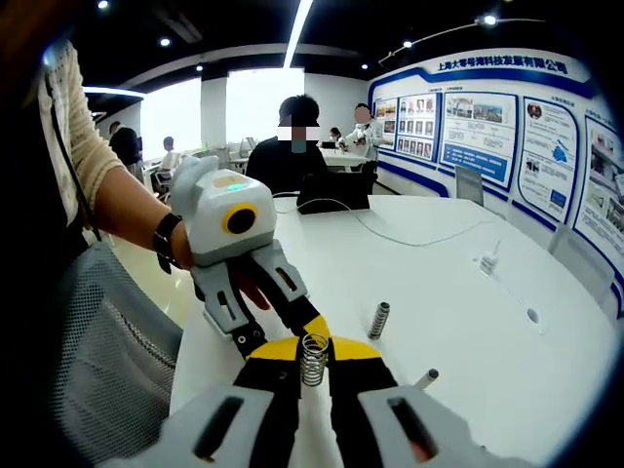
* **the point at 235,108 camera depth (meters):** 3.5
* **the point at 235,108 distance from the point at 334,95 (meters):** 2.2
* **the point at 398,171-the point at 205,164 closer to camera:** point at 205,164
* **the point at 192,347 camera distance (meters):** 0.2
